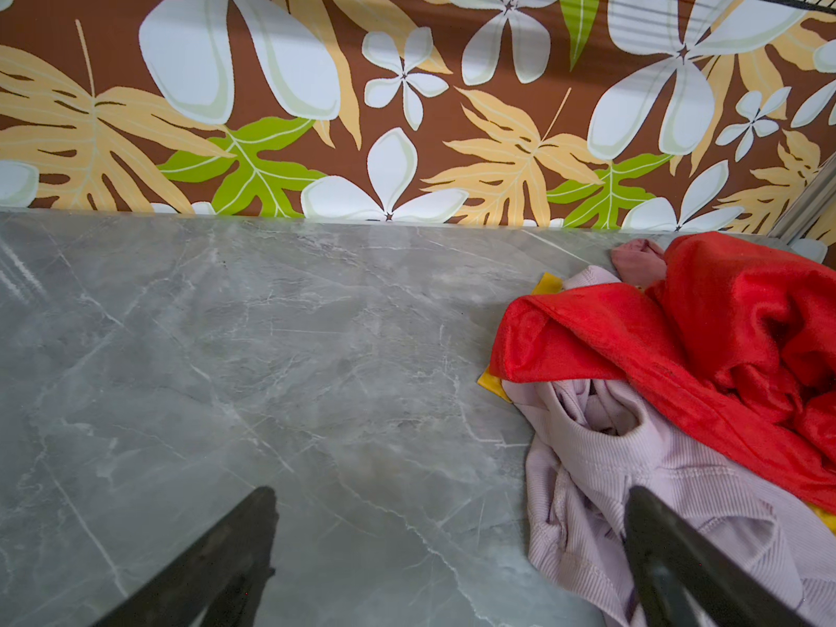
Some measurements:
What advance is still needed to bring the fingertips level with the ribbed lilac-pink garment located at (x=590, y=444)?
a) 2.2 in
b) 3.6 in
b
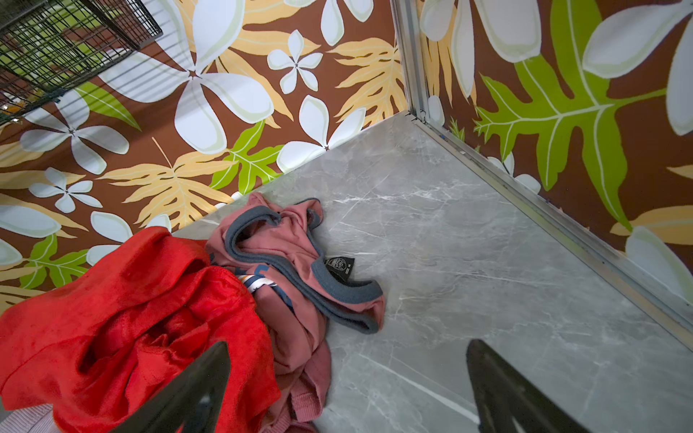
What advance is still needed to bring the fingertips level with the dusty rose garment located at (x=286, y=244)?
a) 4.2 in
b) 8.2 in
b
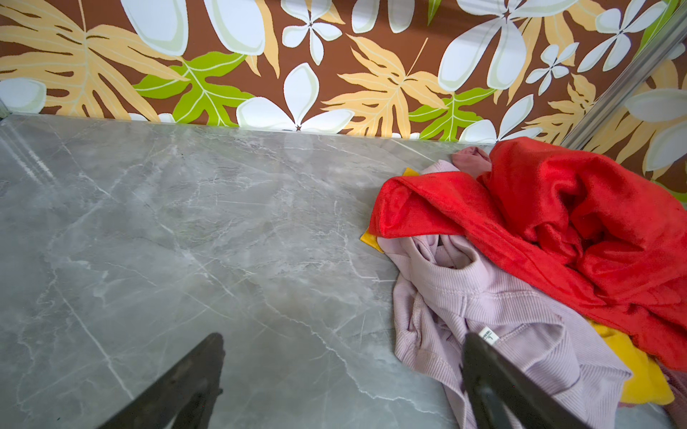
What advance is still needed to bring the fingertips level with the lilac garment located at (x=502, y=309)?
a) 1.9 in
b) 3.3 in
b
